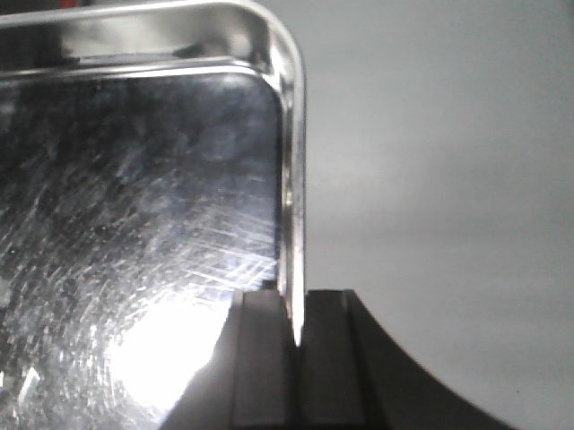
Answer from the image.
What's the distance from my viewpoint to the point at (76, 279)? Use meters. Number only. 0.156
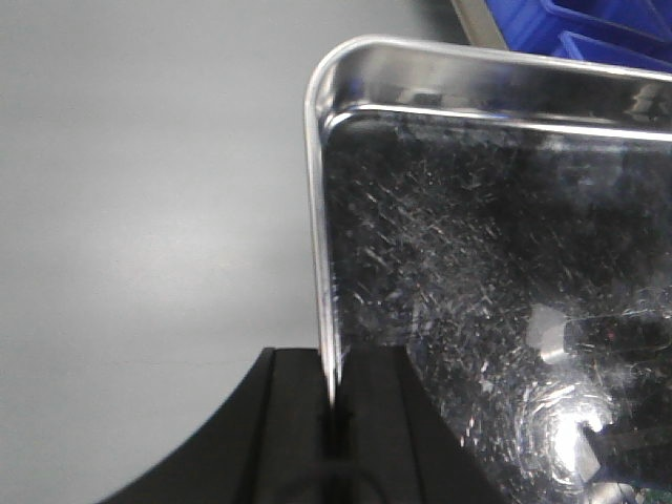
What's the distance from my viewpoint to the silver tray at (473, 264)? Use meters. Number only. 0.155
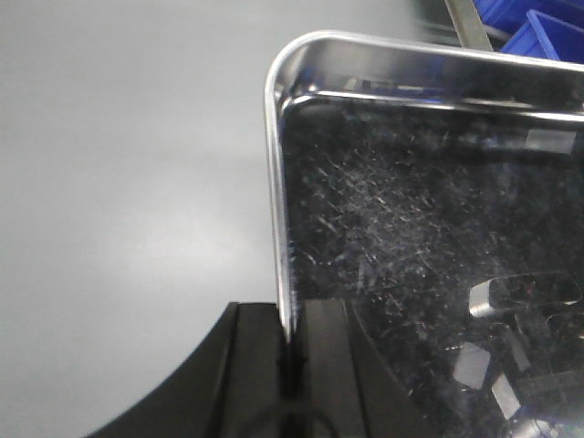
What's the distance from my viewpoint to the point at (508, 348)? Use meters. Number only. 0.178
